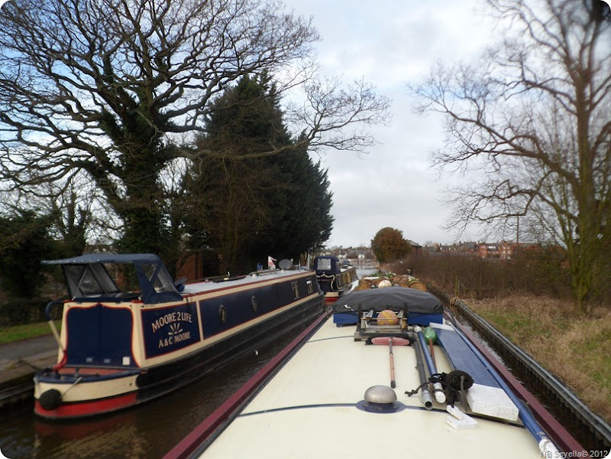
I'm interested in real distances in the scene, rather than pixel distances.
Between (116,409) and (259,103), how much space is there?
50.1 feet

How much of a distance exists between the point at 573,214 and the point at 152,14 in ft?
45.6

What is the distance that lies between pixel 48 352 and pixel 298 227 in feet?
61.4

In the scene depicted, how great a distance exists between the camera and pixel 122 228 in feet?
53.6

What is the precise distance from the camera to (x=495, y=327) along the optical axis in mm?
12484

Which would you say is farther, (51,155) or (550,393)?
(51,155)

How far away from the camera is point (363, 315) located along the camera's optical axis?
6652 mm

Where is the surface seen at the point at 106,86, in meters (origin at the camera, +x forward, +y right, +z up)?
(14.55, -6.65, 4.79)

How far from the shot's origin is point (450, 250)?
31641 millimetres

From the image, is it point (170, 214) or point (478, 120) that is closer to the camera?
point (478, 120)

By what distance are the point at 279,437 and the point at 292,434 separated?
0.11 metres

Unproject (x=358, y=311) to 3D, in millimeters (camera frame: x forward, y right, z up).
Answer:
(6430, 784, -1213)

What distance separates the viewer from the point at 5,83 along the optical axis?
12688mm

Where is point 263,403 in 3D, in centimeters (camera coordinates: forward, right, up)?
(409, -40, -163)

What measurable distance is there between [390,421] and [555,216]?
10952 millimetres

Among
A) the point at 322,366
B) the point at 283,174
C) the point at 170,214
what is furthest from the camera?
the point at 283,174

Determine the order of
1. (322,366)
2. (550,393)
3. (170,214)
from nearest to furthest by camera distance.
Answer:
(322,366) < (550,393) < (170,214)

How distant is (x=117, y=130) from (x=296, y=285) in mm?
8737

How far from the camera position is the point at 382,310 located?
257 inches

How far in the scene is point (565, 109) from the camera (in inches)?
431

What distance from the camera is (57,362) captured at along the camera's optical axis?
7844 millimetres

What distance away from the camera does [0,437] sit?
6.57 m
